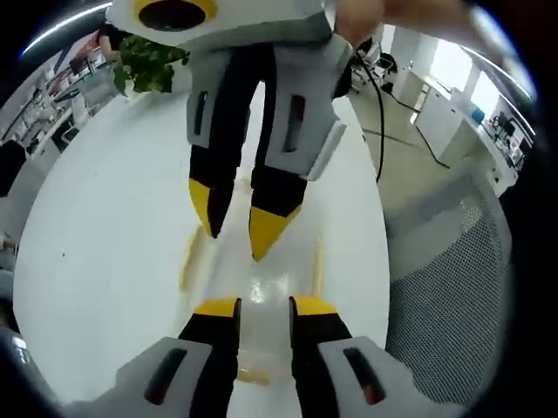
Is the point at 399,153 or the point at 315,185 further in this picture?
the point at 399,153

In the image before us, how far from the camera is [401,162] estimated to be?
1548 mm

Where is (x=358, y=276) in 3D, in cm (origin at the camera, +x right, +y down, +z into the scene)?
(10.7, 8.2, 20.4)

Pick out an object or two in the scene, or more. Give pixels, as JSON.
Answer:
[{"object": "clear plastic container", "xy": [261, 280]}, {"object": "grey mesh chair", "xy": [445, 287]}, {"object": "potted plant", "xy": [146, 63]}, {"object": "white round table", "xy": [105, 218]}]

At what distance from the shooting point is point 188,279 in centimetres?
19.8

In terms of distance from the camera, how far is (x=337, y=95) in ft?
0.217

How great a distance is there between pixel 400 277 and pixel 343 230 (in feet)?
0.394

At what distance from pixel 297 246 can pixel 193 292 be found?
0.459ft

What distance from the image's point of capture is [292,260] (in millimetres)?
215

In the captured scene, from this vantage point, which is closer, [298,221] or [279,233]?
[279,233]

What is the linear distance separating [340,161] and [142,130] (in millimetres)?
489

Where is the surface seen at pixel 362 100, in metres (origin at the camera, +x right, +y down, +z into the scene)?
(1.342, -1.668, 2.194)

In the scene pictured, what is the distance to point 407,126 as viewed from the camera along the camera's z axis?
196.1 cm

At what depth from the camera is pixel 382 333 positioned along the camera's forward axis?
0.163m

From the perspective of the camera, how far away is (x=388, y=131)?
1806 mm

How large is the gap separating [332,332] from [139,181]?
0.364 m

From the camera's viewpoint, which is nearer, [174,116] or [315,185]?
[315,185]

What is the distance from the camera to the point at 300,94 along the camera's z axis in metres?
0.066
